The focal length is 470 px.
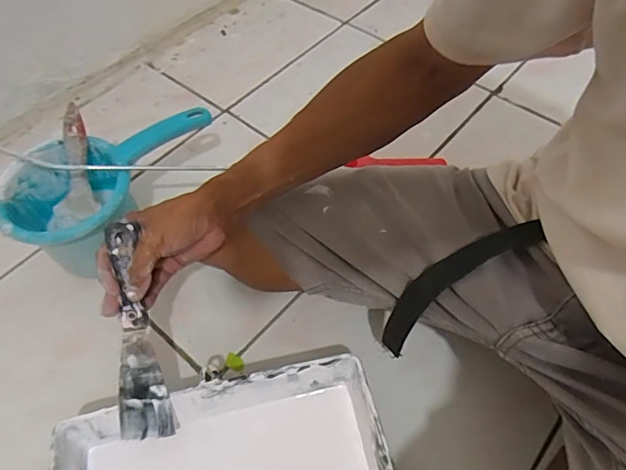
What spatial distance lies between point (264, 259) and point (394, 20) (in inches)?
23.96

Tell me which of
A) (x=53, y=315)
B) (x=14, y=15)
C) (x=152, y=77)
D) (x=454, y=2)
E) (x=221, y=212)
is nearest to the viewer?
(x=454, y=2)

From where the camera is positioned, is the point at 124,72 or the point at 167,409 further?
the point at 124,72

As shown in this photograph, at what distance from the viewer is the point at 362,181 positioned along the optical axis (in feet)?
1.529

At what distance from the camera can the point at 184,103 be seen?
2.586 ft

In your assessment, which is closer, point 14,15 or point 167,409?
point 167,409

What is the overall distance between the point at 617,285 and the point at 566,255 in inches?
1.44

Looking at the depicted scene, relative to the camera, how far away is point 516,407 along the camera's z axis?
0.503 m

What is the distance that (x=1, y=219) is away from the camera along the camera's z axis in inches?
20.08

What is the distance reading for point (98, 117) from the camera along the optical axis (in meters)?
0.764

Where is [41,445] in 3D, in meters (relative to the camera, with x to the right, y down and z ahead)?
(-0.286, 0.221, 0.499)

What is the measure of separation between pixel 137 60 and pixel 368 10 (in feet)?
1.463

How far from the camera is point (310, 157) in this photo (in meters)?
0.430

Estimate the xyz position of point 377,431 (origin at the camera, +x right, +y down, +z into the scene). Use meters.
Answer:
(0.058, 0.176, 0.426)

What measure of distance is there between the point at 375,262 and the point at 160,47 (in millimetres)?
681

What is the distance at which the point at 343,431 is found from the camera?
47.9cm

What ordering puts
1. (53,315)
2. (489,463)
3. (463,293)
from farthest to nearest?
(53,315), (489,463), (463,293)

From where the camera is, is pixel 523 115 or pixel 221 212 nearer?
pixel 221 212

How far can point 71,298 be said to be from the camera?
59.0cm

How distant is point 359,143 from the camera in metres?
0.433

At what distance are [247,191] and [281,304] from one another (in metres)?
0.190

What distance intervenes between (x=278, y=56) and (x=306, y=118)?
466 millimetres

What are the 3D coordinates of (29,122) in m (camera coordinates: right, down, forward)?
(-0.473, -0.188, 0.791)
